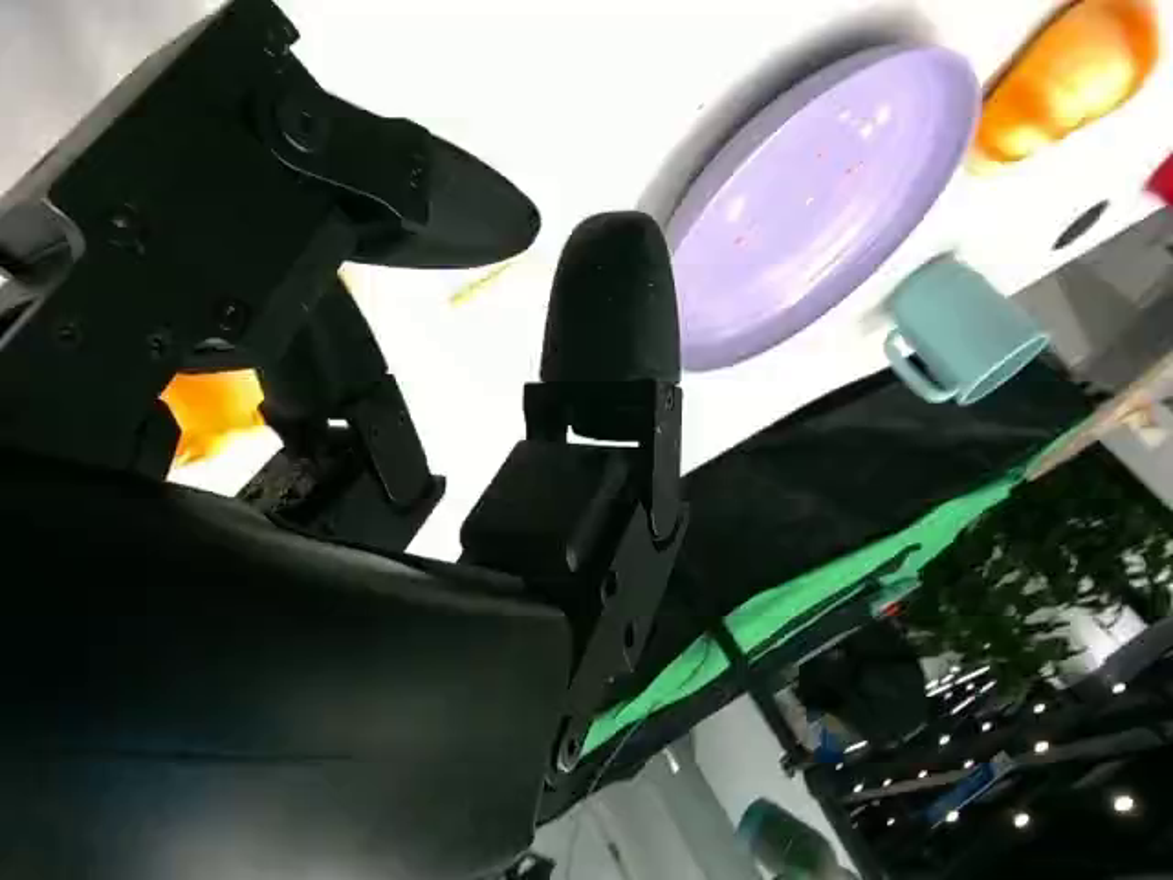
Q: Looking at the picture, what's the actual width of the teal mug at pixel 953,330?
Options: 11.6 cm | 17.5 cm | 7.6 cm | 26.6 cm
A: 11.6 cm
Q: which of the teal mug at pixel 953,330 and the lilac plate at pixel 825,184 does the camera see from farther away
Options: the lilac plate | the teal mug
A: the teal mug
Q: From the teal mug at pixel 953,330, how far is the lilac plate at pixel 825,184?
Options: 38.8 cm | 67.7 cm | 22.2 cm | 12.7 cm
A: 22.2 cm
